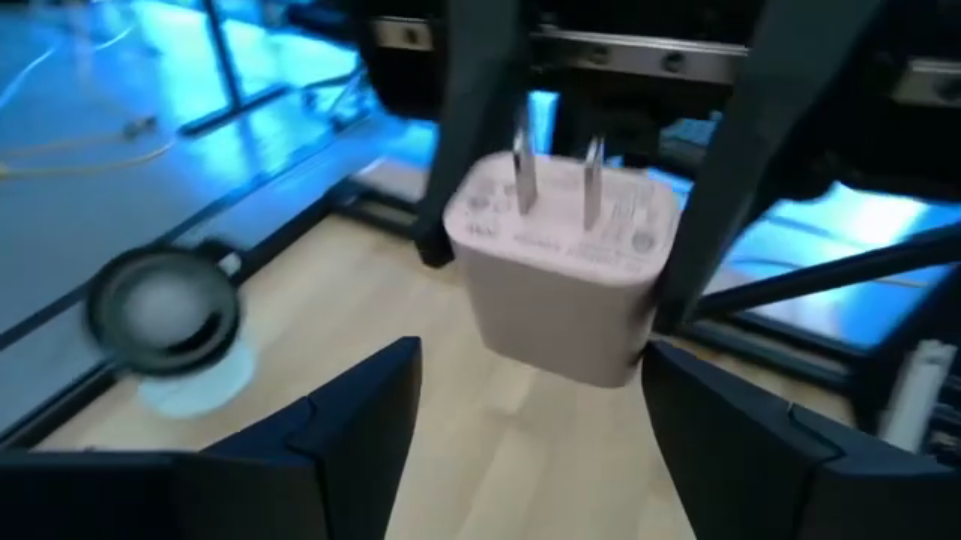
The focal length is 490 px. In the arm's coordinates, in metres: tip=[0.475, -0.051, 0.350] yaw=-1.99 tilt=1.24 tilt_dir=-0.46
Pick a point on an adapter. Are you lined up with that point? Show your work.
Adapter: pixel (565, 270)
Spot straight below the gripper: (529, 359)
Offset right in the image: about 0.001 m
Offset up in the image: about -0.005 m, ignoring height (the point only appears above the landing spot because of the viewpoint)
Image right, in the arm's axes = (cos(yaw), sin(yaw)) = (cos(-1.99), sin(-1.99)) = (-0.407, -0.913)
Image up, in the arm's axes = (-sin(yaw), cos(yaw)) = (0.913, -0.407)
Move = offset right * image right + offset up * image up = 0.001 * (-0.407, -0.913) + (-0.005) * (0.913, -0.407) = (-0.005, 0.001) m
Target = tip + move = (0.475, -0.051) + (-0.005, 0.001) = (0.470, -0.050) m
Distance to move = sqrt((-0.005)^2 + 0.001^2) = 0.005 m
Lined up (within 0.02 m)? 0.005 < 0.02, so yes
